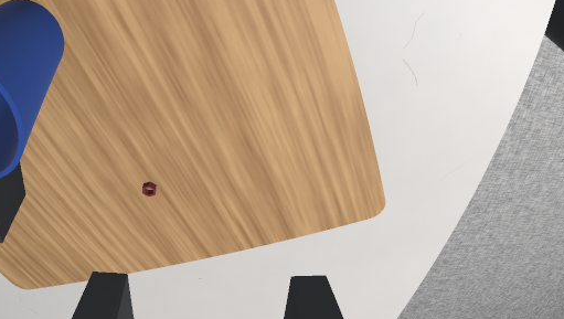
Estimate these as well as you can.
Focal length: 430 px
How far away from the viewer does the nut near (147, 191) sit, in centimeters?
30.0 centimeters
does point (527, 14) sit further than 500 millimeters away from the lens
nope
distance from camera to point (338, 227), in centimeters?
34.4 centimeters
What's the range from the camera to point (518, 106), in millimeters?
1413 millimeters
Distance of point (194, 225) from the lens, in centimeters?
33.0 centimeters
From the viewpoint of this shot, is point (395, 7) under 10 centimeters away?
nope
